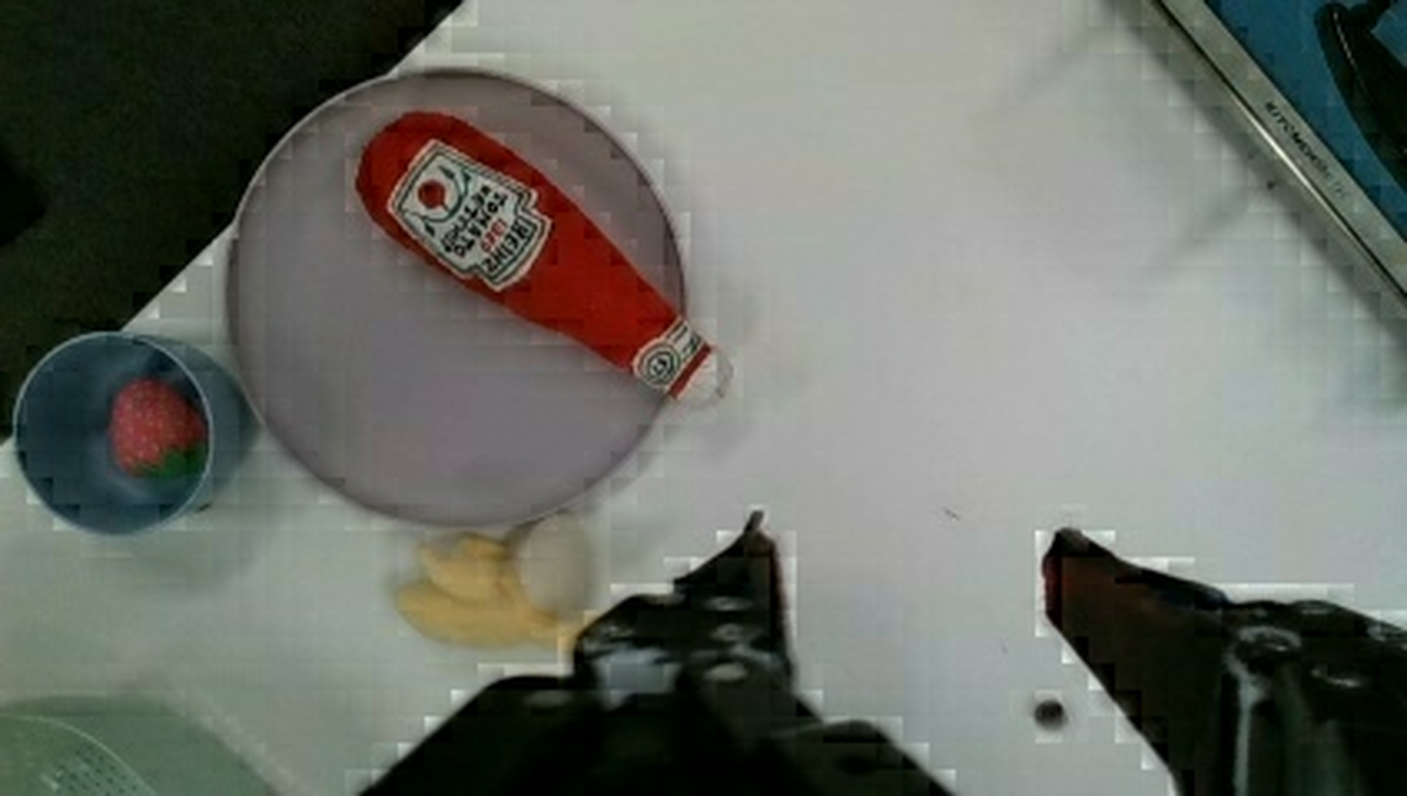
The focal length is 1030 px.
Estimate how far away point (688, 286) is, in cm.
58.9
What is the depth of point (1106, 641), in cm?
15.2
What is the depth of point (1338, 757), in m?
0.09
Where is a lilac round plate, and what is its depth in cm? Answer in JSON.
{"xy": [383, 412], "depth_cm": 58.3}
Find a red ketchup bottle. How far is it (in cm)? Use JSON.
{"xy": [529, 250], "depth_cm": 54.7}
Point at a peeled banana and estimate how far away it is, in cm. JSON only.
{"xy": [489, 585], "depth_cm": 57.4}
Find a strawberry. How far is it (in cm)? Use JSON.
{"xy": [154, 429], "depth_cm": 55.7}
